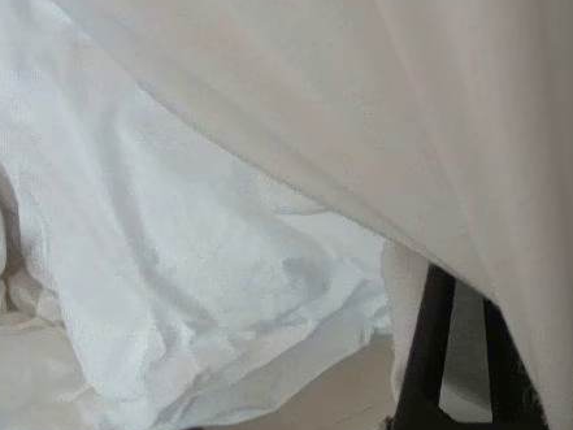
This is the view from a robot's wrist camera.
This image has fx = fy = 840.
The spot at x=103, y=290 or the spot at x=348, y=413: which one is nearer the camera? spot at x=103, y=290
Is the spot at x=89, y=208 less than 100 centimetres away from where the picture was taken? Yes
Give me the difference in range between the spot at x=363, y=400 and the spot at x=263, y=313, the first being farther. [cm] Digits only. 105.3
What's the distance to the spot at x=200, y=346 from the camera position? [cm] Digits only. 75.8
